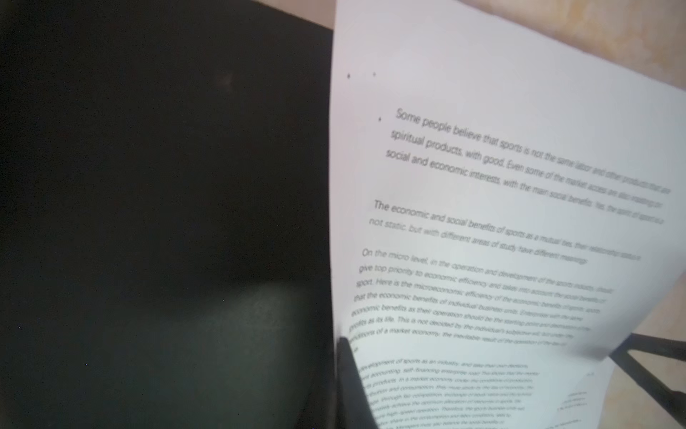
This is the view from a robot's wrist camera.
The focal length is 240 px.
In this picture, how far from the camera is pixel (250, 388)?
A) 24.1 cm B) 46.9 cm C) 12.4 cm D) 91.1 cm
C

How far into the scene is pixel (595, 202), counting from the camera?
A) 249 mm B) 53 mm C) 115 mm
C

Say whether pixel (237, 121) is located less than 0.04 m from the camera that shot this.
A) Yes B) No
B

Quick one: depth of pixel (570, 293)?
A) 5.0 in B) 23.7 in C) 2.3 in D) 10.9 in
A

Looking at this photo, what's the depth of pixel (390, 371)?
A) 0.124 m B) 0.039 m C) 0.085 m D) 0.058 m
A

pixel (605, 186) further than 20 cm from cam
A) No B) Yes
A

